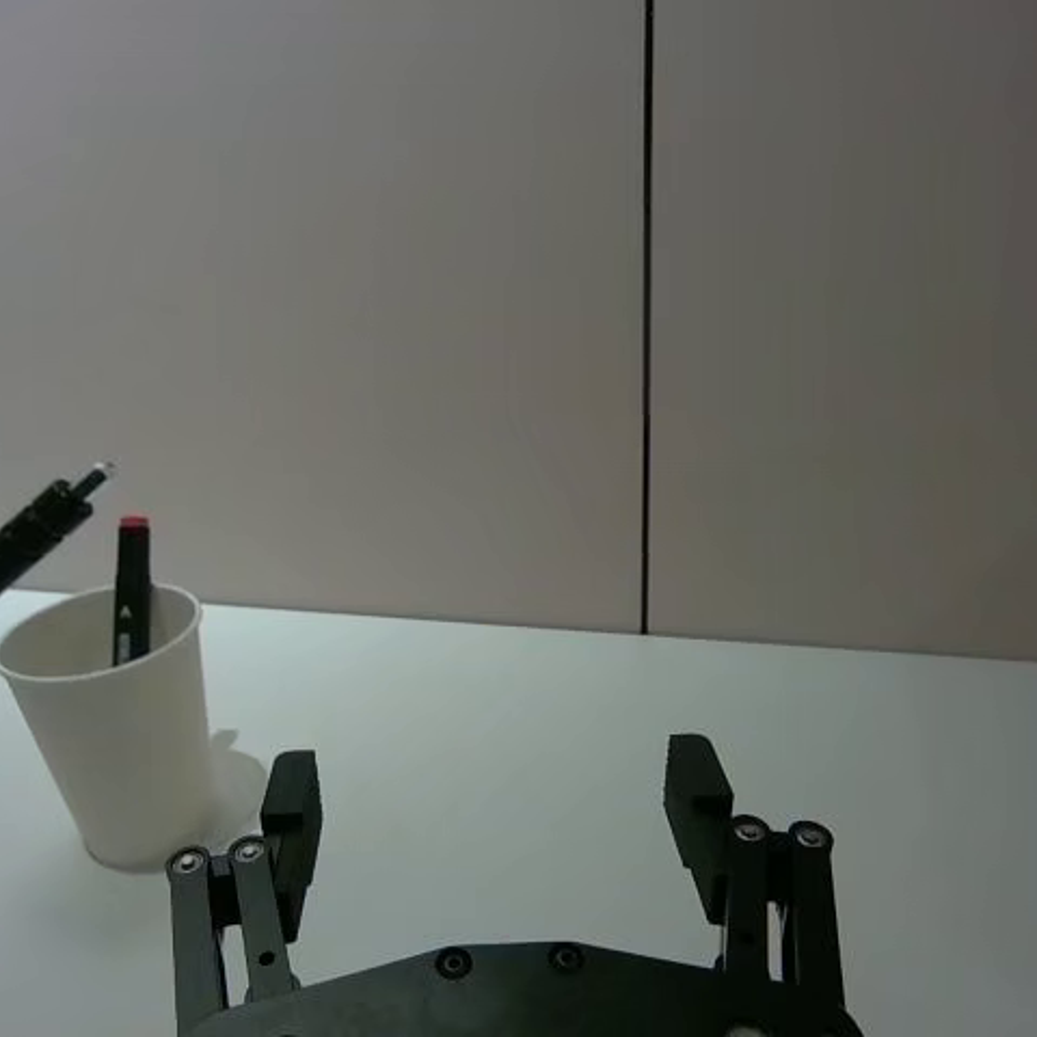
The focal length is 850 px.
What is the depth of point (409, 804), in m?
0.435
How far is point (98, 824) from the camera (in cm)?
39.0
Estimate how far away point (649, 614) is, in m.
0.559
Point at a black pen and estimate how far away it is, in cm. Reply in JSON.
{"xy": [132, 556], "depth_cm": 41.5}
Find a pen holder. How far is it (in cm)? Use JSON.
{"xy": [117, 729], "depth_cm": 36.1}
